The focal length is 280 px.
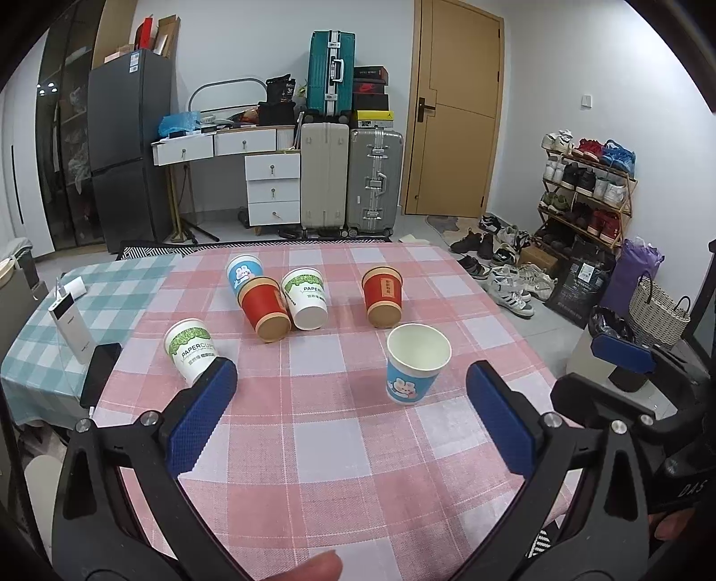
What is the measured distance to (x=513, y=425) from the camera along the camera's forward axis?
0.069 meters

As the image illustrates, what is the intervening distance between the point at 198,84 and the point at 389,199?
5.744 feet

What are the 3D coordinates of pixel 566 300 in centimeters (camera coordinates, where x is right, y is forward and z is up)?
(121.8, 120.2, -10.5)

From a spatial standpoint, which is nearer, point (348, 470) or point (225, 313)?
point (348, 470)

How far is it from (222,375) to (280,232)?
1.844 metres

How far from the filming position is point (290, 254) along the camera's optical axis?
2.108ft

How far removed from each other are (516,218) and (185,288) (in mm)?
2642

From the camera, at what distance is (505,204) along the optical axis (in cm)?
236.5

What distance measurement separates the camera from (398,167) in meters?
1.696

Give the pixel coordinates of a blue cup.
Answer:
(416,364)

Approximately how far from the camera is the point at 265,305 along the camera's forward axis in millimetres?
383

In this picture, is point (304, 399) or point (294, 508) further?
point (304, 399)

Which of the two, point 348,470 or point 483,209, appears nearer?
point 348,470

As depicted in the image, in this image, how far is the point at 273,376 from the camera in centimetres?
34.2

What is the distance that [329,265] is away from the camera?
1.990 feet

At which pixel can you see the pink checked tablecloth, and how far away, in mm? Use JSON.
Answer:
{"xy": [340, 447], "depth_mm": 262}

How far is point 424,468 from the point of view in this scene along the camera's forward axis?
0.787ft

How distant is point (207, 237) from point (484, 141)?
2603 millimetres

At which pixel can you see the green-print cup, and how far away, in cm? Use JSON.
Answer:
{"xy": [191, 351], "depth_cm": 28.7}

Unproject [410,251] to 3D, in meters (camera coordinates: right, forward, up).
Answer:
(0.154, 0.699, 0.078)
